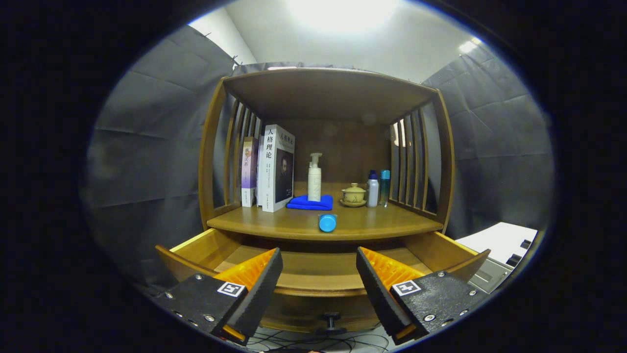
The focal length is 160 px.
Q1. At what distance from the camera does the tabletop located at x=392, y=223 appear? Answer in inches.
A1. 13.2 inches or so.

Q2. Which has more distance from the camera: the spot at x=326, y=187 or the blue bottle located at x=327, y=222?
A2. The spot at x=326, y=187 is the farther one.

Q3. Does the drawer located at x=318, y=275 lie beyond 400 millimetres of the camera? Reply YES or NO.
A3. NO

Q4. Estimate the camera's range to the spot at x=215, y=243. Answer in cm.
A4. Roughly 27.3 centimetres.

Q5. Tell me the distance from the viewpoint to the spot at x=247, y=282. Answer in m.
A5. Roughly 0.083 metres.

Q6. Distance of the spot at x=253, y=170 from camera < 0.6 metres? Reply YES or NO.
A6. YES

